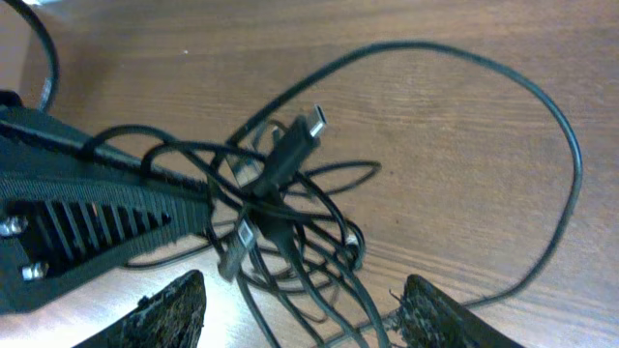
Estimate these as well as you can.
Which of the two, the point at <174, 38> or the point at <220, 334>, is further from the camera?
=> the point at <174, 38>
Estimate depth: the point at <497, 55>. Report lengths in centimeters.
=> 32.5 cm
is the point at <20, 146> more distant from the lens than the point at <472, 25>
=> no
